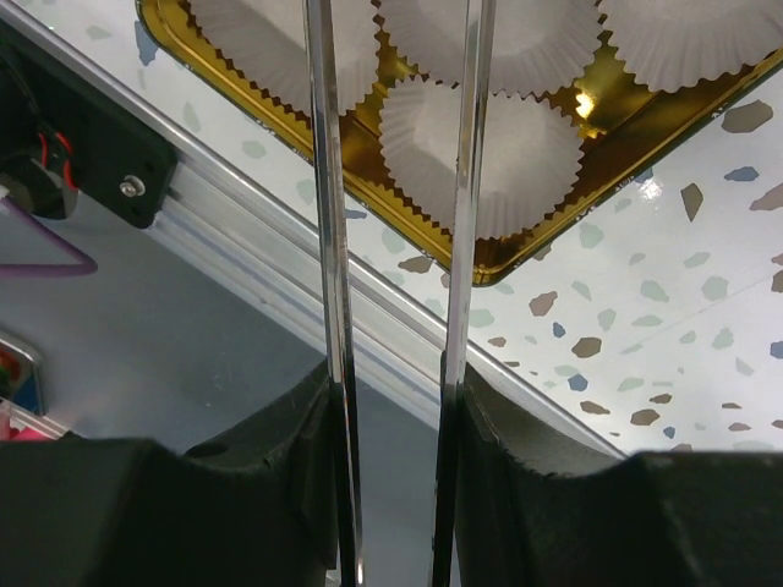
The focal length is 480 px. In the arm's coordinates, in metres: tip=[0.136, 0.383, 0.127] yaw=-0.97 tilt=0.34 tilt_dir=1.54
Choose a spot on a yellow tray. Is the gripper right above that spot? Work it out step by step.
Yellow tray: at (631, 125)
Going straight down, the gripper lands at: (453, 221)
Offset right in the image ~ 0.061 m
Offset up in the image ~ 0.050 m
Image right, in the arm's axes = (cos(yaw), sin(yaw)) = (cos(-0.97), sin(-0.97)) = (0.565, -0.825)
Image up, in the arm's axes = (-sin(yaw), cos(yaw)) = (0.825, 0.565)
Move = offset right * image right + offset up * image up = 0.061 * (0.565, -0.825) + 0.050 * (0.825, 0.565) = (0.076, -0.022) m
New position = tip + move = (0.136, 0.383) + (0.076, -0.022) = (0.212, 0.361) m
Distance to move = sqrt(0.076**2 + (-0.022)**2) = 0.079 m
Lined up (within 0.02 m)? 0.079 >= 0.02, so no
